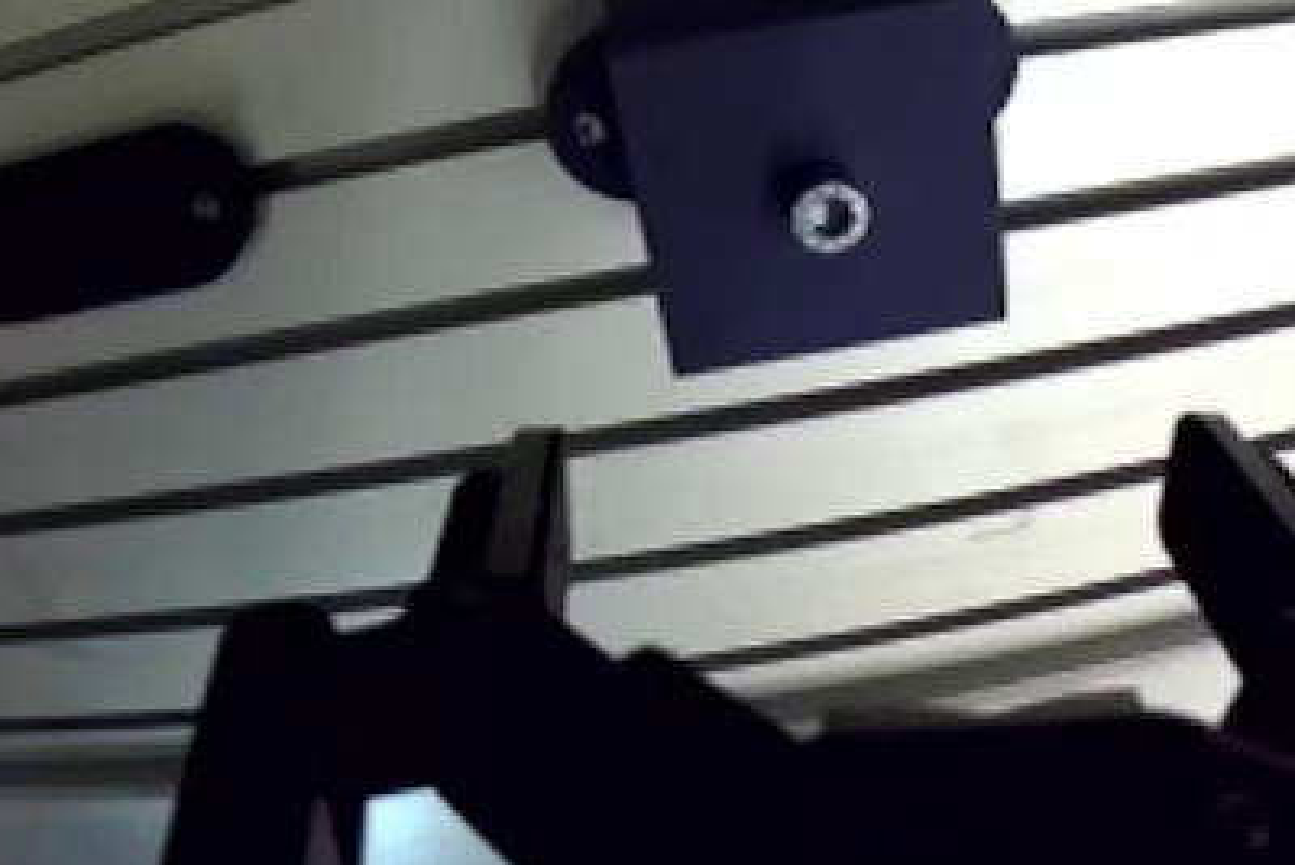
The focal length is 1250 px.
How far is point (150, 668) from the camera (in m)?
0.416
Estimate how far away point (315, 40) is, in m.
0.302
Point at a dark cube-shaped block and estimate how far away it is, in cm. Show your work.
Position in the image: (807, 46)
Edges: (629, 174), (999, 107)
Span in pixels = √((999 − 629)² + (174 − 107)²) = 376 px
Physical span ≈ 7.5 cm
Depth = focal length × physical span / span in pixels = 1250 × 7.5 / 376 = 24.9 cm
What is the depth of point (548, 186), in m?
0.324
